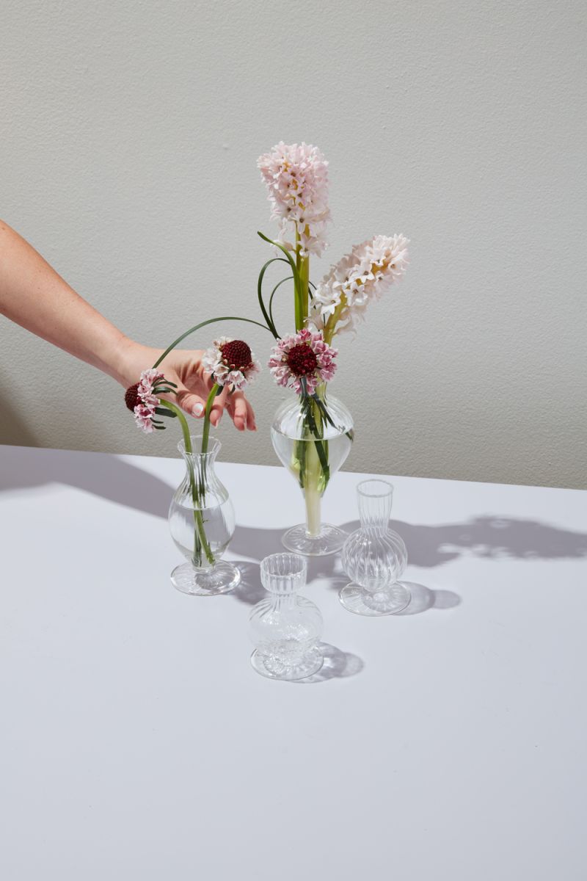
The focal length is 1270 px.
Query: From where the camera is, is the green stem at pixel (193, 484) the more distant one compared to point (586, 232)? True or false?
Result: false
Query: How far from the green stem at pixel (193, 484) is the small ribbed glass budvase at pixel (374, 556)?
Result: 0.15m
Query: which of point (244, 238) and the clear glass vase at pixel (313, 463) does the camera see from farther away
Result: point (244, 238)
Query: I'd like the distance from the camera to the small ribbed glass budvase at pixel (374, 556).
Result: 0.99m
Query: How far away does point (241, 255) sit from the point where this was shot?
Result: 1.40m
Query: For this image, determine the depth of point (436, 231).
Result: 1.34m
